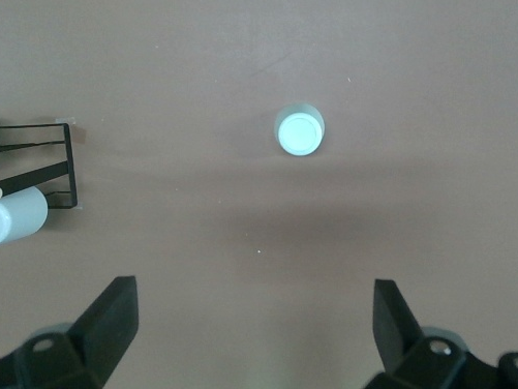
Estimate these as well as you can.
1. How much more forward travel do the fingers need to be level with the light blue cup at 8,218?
around 0.304 metres
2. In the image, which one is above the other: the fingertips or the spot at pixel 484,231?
the spot at pixel 484,231
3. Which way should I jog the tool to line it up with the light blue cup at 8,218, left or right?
left
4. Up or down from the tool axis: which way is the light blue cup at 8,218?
down
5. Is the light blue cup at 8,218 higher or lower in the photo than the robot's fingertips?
higher
